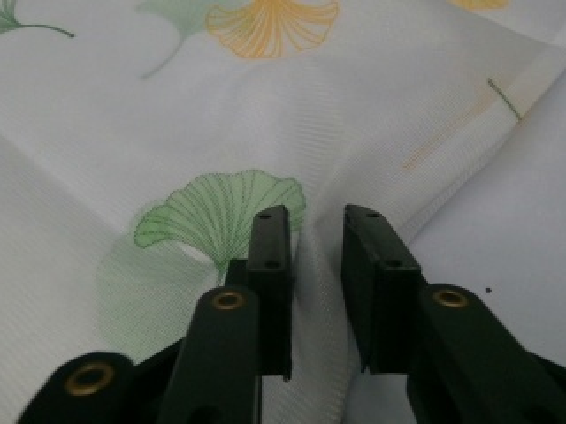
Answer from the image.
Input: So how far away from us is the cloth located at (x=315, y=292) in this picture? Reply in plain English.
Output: Close to 3.7 inches.
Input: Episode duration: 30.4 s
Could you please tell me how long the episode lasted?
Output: 30.4 seconds
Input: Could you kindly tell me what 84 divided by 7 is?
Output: 84 divided by 7 is 12.
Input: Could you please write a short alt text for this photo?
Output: A black robotic gripper is poised over a fold in sheer white fabric printed with leaves.
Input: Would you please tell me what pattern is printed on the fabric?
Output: Green and yellow-orange fan-shaped leaves
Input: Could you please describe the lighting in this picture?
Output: The lighting is soft and rather dim, with no harsh shadows.
